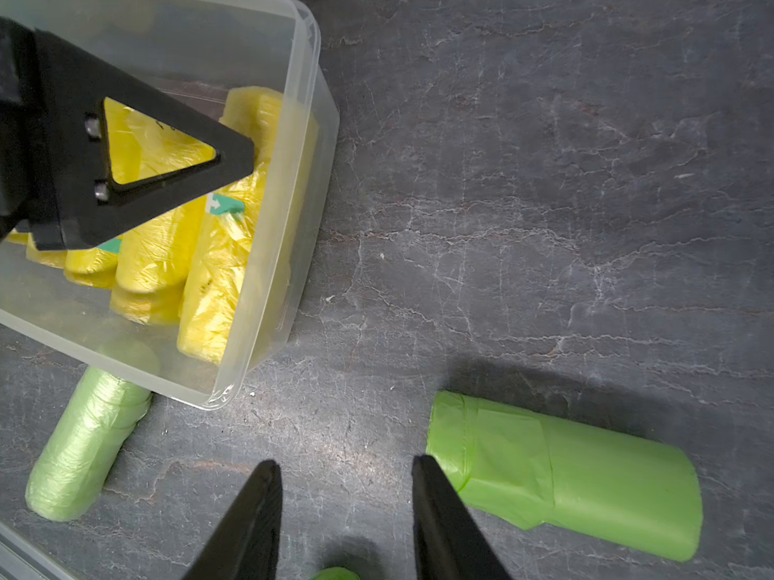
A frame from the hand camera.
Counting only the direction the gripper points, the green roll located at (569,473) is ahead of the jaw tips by 0.060 m.
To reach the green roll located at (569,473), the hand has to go right.
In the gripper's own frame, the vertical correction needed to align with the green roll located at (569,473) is 0.072 m down.
